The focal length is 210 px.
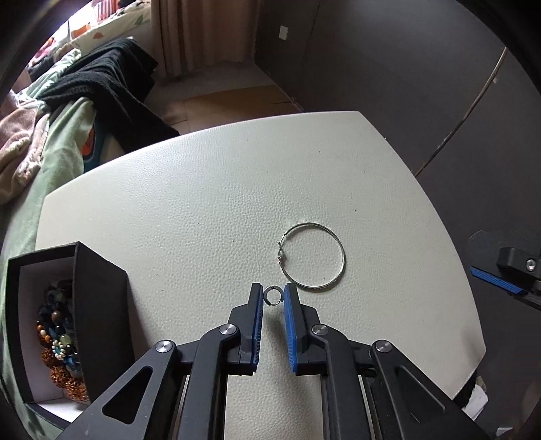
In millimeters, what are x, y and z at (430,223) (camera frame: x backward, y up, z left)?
(-169, 12, -163)

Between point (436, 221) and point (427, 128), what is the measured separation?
0.420 metres

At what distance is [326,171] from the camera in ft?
0.589

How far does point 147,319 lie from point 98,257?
0.053 meters

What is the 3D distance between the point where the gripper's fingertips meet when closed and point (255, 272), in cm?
1.6

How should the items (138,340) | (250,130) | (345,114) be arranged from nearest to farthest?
(138,340) → (250,130) → (345,114)

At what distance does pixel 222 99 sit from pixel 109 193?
1037 millimetres

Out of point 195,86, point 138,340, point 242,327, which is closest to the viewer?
point 242,327

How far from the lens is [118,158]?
0.541ft

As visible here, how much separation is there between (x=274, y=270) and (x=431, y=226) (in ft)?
0.548

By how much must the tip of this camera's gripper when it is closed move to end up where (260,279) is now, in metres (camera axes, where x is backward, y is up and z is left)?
(-0.006, 0.005, 0.008)

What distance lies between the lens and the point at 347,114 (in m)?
0.226

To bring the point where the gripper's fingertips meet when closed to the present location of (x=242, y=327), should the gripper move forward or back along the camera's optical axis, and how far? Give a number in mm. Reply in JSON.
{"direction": "back", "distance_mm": 50}

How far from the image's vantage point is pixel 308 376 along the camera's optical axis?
0.112 meters

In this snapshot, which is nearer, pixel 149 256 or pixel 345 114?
pixel 149 256

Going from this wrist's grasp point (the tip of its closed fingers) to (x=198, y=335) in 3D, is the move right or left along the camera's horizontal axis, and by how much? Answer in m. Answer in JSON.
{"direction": "left", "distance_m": 0.047}

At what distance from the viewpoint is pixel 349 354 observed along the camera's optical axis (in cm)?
6.0

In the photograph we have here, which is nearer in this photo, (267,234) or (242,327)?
(242,327)

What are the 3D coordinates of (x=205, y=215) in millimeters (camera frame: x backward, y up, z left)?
(-150, 15, 50)

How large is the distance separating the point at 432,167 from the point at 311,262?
20.94 inches

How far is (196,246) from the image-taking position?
0.140 m

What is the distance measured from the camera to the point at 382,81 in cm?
43.9

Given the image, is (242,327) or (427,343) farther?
(427,343)

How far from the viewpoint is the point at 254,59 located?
44.13 inches

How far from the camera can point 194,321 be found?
0.120m

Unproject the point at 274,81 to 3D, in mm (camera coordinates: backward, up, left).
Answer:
(-1033, 946, -16)

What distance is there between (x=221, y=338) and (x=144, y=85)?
3.500ft
